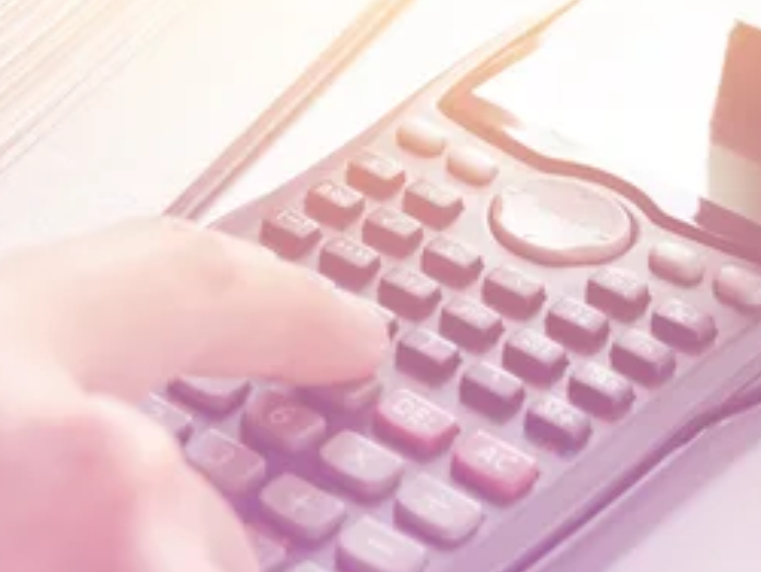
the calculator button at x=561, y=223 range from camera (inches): 17.8
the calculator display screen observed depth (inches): 18.5
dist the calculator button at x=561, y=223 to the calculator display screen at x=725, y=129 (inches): 1.3
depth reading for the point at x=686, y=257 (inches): 17.5
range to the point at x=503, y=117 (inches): 18.6
